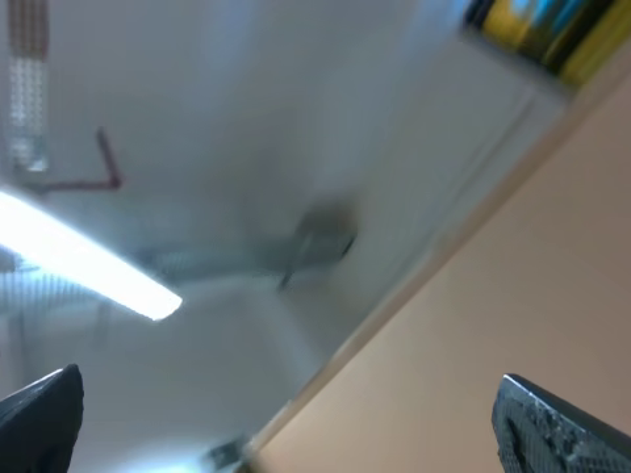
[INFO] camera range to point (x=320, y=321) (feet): 10.7
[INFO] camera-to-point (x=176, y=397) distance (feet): 8.1
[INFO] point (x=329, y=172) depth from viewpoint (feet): 8.4
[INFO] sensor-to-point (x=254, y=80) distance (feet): 6.1
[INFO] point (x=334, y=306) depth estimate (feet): 11.3
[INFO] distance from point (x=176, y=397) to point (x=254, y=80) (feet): 6.0
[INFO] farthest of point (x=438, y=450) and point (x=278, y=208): point (x=278, y=208)
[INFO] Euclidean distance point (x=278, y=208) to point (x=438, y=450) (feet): 6.5
